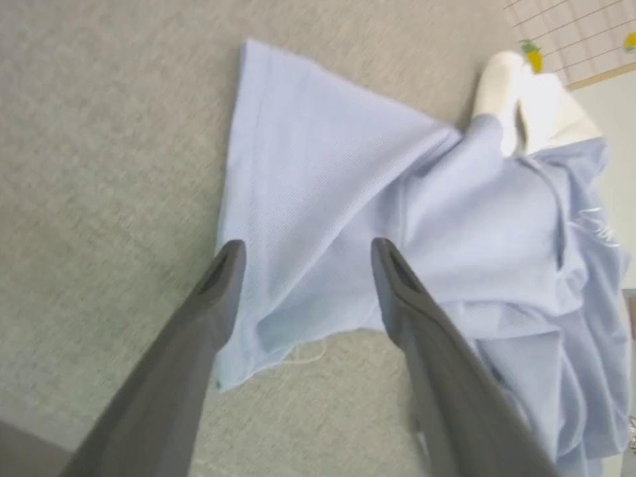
I'd like the distance from the camera to the spot at pixel <167, 359>. I need it in meters. A rough figure will do. Digits only.
0.07
Does the spot at pixel <488, 225> lie beyond 0.4 m of the camera? (Y/N)
N
Tell me how much more distant the spot at pixel <252, 430> is than the spot at pixel <153, 149>. I need it in meters. A rough figure will do. Digits only.
0.03
Are the camera and the spot at pixel <25, 415> separated by more than 0.07 m? (Y/N)
Y
Depth to the spot at pixel <10, 458>, please. I need it in meters. A rough figure will do. Digits only.
0.11
Depth reading at the spot at pixel <94, 235> (meters)? A rough figure will do. Digits only.
0.11
